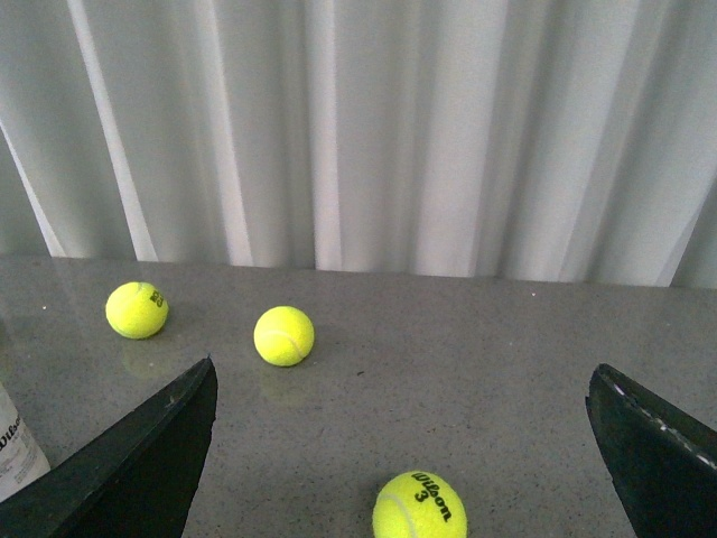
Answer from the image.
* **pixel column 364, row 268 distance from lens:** 72.0 cm
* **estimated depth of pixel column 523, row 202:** 67.4 cm
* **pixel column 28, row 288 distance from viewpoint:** 64.6 cm
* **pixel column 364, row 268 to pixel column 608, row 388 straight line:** 63.0 cm
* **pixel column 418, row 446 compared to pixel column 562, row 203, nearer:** Pixel column 418, row 446
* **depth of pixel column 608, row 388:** 9.2 cm
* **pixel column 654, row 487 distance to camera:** 8.0 cm
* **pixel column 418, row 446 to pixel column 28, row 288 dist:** 60.2 cm
